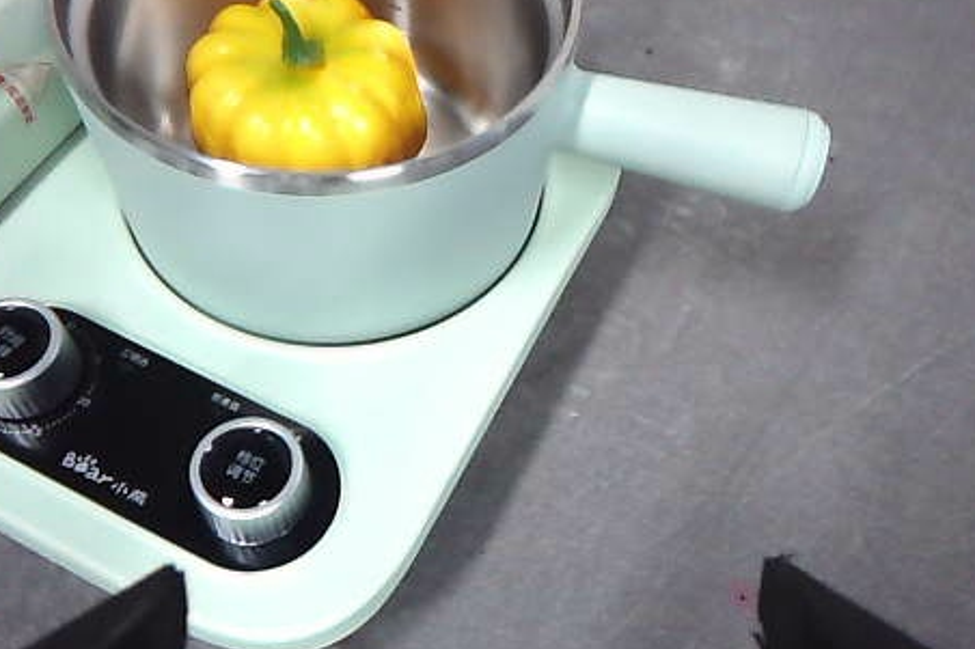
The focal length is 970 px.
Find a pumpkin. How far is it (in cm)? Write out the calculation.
Pixel: (305, 78)
Edges: (186, 80), (417, 80)
Span in pixels = 417 - 186 = 231 px
Physical span ≈ 7.6 cm
Depth = focal length × physical span / span in pixels = 970 × 7.6 / 231 = 31.9 cm
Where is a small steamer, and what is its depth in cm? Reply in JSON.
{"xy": [344, 233], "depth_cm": 27.3}
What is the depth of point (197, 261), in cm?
30.0
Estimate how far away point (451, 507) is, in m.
0.358
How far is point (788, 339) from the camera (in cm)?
40.2
